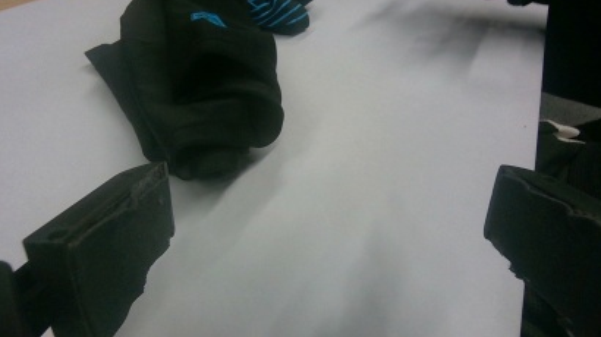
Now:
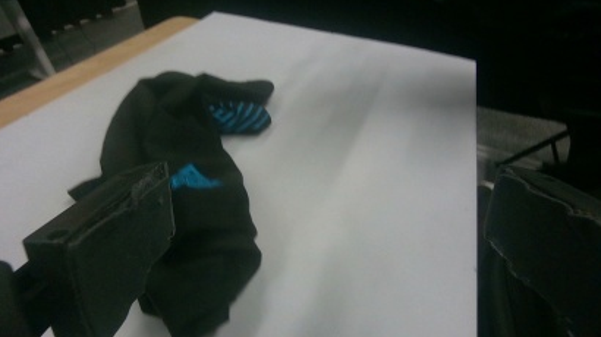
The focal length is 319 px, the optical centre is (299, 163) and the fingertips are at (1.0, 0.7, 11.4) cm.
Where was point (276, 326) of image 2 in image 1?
[290, 199]
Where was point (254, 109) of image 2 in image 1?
[291, 3]
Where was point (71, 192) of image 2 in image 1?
[88, 53]
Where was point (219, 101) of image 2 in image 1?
out of view
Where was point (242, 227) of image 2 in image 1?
[267, 80]
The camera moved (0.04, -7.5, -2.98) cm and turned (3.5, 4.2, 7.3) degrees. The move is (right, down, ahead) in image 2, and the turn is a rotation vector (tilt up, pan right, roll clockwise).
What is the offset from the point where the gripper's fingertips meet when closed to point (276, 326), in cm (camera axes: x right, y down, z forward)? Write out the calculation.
Match in image 1: (290, 199)
Lens distortion: small
Without the rotation = (290, 199) rotated by (-3.5, -4.2, -7.3) degrees = (272, 221)
Shift in y = 221 - 326 = -105 px
Pixels from centre = 221 - 163 = 58 px
Depth = (focal length × move down - pixels from centre × move ahead) / shift = (319 × (-7.5) - 58 × (-2.98)) / (-105) = (-2392.5 - (-172.84)) / (-105) = -2219.66 / (-105) = 21.1 cm
Right of the camera = (x - centre x) × depth / focal length = (276 - 299) × 21.1 / 319 = -1.5 cm
Down from the camera = (y - centre y) × depth / focal length = (326 - 163) × 21.1 / 319 = 10.8 cm
From the fingertips = (right, down, depth) - fingertips = (-1.5, 10.8, 21.1) - (1.0, 0.7, 11.4) = (-2.5, 10.1, 9.7) cm
Is that point where the fingertips would close? no
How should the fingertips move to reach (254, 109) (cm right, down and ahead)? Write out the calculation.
Match in image 1: (291, 3)
Lens distortion: small
Without the rotation = (291, 3) rotated by (-3.5, -4.2, -7.3) degrees = (249, 29)
Shift in y = 29 - 109 = -80 px
Pixels from centre = 29 - 163 = -134 px
Depth = (focal length × move down - pixels from centre × move ahead) / shift = (319 × (-7.5) - (-134) × (-2.98)) / (-80) = (-2392.5 - 399.32) / (-80) = -2791.82 / (-80) = 34.9 cm
Right of the camera = (x - centre x) × depth / focal length = (254 - 299) × 34.9 / 319 = -4.9 cm
Down from the camera = (y - centre y) × depth / focal length = (109 - 163) × 34.9 / 319 = -5.9 cm
From the fingertips = (right, down, depth) - fingertips = (-4.9, -5.9, 34.9) - (1.0, 0.7, 11.4) = (-5.9, -6.6, 23.5) cm
Is that point where the fingertips would close? no
